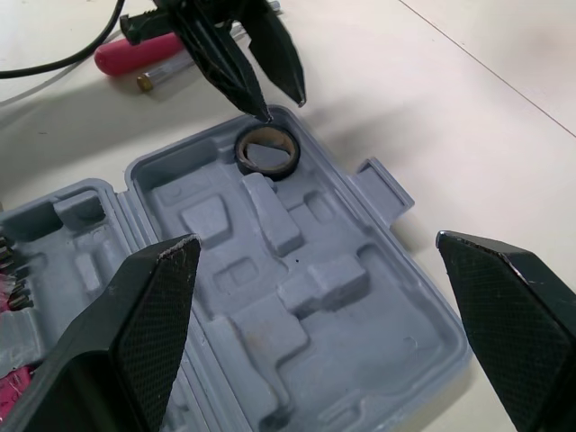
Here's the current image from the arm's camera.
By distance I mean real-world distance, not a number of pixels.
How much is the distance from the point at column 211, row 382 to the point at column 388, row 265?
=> Around 0.112 m.
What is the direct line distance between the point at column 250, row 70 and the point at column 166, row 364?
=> Around 0.156 m.
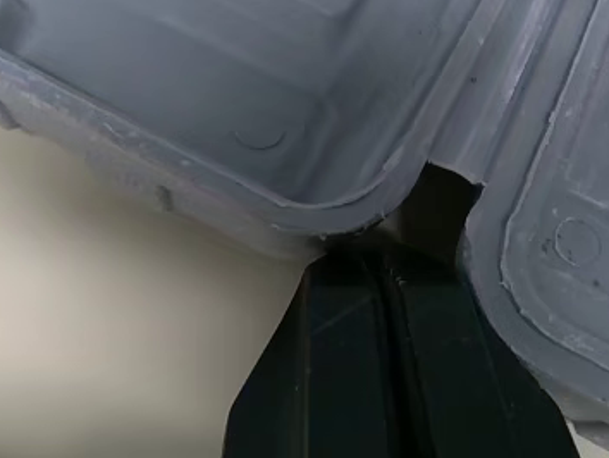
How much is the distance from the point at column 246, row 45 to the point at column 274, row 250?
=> Around 0.036 m.
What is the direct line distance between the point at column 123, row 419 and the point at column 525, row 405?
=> Around 0.053 m.
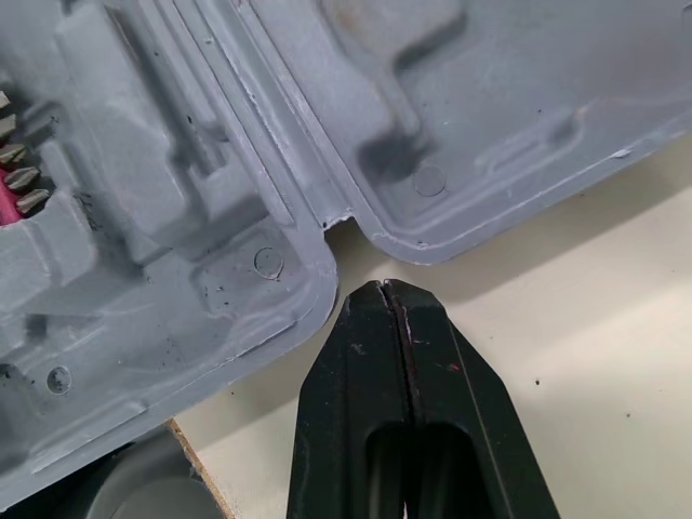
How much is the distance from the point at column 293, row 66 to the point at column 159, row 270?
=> Around 0.062 m.
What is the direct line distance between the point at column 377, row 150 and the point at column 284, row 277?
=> Around 0.037 m.
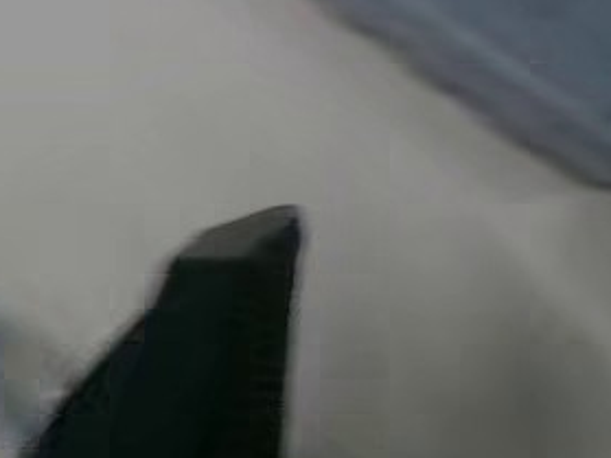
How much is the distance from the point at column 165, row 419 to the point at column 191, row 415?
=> Around 0.002 m.
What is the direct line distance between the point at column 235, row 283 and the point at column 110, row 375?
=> Around 0.013 m.
